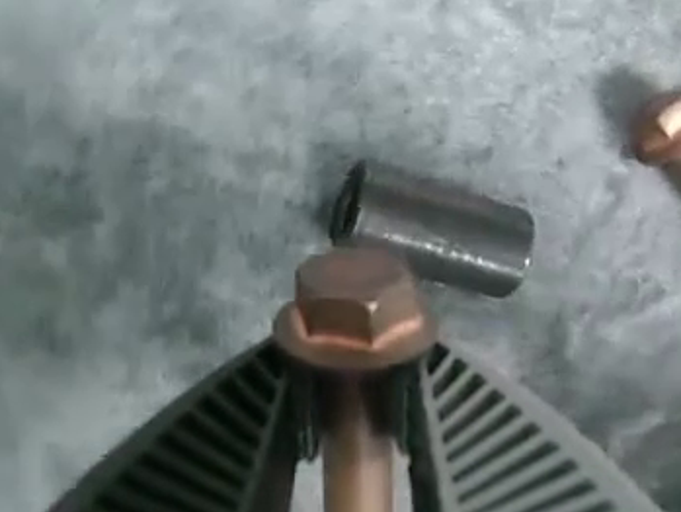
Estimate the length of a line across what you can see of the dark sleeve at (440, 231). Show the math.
Physical size: about 3.8 cm
Opposite edges: (338, 197), (530, 262)
Apparent size = sqrt((530 - 338)^2 + (262 - 197)^2) = 203 px
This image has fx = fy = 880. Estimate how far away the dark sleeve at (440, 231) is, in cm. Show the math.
Distance from the camera = focal length * physical size / apparent size = 880 * 3.8 / 203 = 16.5 cm
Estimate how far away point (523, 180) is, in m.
0.184
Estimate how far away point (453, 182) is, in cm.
17.8
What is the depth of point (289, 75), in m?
0.171
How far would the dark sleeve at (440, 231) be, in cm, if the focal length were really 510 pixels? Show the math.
Distance from the camera = focal length * physical size / apparent size = 510 * 3.8 / 203 = 9.5 cm
